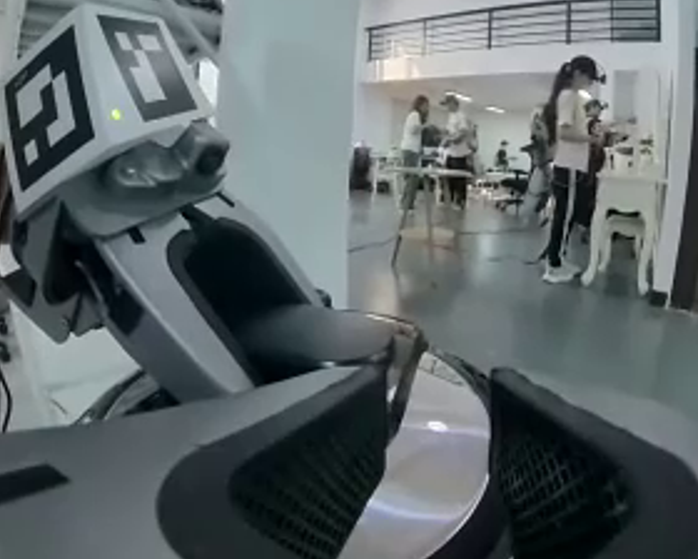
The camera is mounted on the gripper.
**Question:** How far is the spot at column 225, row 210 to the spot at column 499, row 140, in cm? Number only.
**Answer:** 664.2

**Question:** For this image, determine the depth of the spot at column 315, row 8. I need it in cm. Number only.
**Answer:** 70.4

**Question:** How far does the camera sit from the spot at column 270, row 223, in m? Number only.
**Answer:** 0.836

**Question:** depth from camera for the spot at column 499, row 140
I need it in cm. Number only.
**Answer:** 584.6

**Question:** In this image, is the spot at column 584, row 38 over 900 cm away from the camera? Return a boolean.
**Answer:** false

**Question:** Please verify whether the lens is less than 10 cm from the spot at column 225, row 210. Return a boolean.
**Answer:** false

